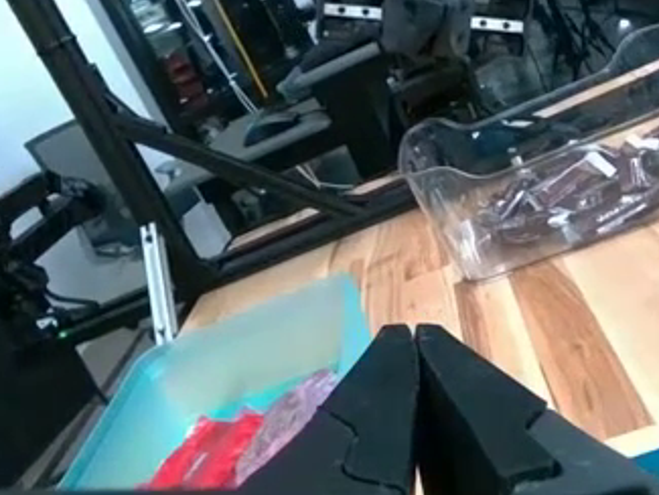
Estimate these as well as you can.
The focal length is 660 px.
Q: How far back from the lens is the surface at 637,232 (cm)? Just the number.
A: 48.7
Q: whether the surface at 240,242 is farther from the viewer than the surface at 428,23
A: Yes.
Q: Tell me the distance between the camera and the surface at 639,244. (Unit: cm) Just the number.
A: 47.2
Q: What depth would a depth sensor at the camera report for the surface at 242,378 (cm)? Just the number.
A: 53.4
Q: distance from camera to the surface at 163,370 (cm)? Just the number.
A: 52.9
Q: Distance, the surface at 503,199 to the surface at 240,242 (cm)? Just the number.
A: 52.7
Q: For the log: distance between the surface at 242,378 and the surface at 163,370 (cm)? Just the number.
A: 6.2
